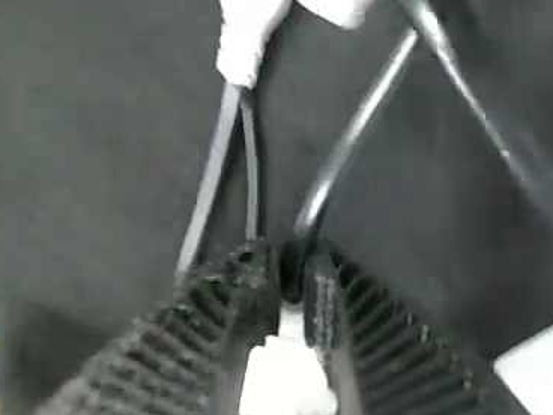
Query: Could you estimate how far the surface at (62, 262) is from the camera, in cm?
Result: I'd say 24.6cm.
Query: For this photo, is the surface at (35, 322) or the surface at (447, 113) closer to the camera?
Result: The surface at (447, 113) is nearer the lens.
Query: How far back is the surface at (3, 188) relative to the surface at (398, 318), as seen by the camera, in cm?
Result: by 13.5cm
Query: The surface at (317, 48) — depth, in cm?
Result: 21.1cm, roughly.
